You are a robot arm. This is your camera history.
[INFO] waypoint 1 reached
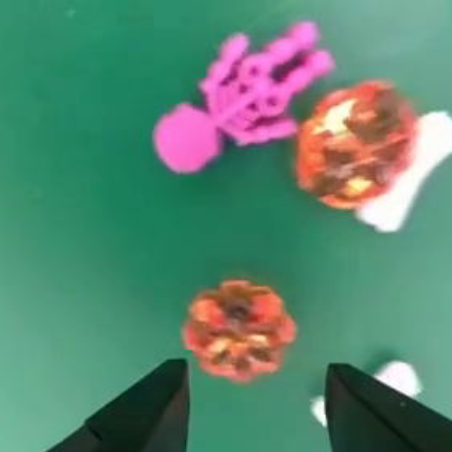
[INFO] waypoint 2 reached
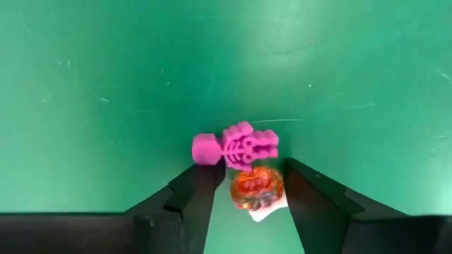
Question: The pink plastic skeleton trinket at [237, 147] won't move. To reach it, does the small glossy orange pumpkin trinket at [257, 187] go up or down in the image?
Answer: up

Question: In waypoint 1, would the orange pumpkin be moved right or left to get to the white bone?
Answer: right

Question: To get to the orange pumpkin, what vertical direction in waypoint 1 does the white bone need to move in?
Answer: down

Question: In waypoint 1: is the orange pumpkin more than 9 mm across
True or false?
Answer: True.

